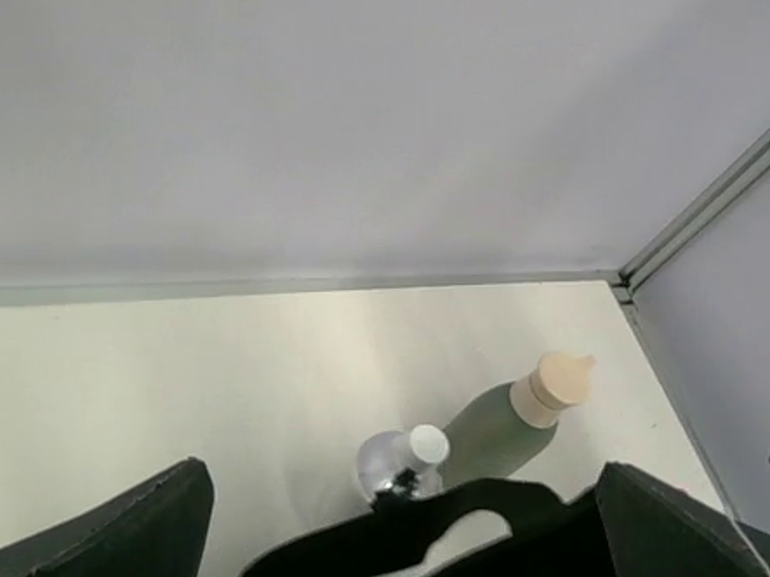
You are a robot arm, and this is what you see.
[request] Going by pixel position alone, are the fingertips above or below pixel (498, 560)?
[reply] Above.
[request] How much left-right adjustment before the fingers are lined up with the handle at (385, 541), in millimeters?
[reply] Left 15 millimeters.
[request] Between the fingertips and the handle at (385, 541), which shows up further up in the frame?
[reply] The fingertips.
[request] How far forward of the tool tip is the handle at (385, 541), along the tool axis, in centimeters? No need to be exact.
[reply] 9 centimeters.
